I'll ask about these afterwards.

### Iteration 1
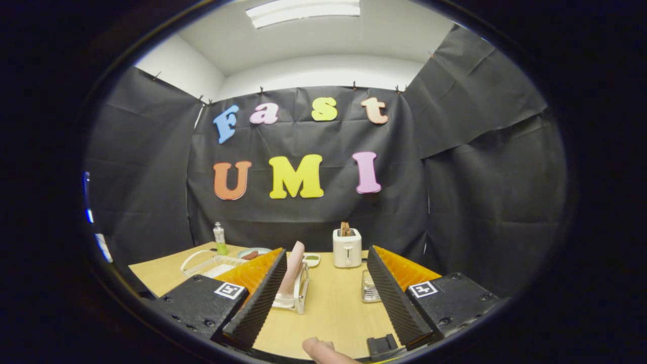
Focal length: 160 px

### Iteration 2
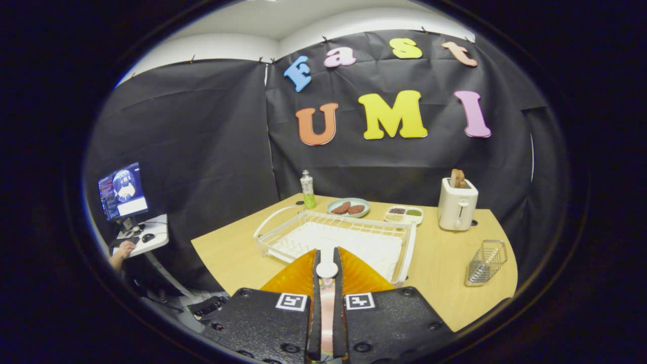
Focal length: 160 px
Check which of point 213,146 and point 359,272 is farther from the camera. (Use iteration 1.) Point 213,146.
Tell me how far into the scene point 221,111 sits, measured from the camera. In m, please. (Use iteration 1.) Roughly 1.053 m.
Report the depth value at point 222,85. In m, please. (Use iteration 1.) Roughly 1.301 m.
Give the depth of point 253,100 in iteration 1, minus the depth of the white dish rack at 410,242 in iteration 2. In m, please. 0.759 m.
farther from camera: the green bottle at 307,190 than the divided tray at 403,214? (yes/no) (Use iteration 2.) Yes.
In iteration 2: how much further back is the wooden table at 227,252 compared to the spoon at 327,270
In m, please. Roughly 0.318 m.
